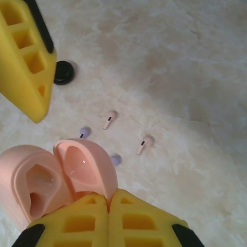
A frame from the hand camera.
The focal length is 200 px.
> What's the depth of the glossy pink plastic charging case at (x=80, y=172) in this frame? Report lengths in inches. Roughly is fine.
3
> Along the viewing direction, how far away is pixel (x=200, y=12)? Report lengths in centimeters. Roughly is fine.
41
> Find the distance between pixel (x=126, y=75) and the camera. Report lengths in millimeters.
375
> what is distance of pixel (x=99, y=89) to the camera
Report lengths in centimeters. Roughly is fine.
37
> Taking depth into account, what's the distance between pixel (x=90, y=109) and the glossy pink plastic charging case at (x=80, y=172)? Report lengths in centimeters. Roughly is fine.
28
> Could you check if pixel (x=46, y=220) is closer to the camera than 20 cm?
Yes
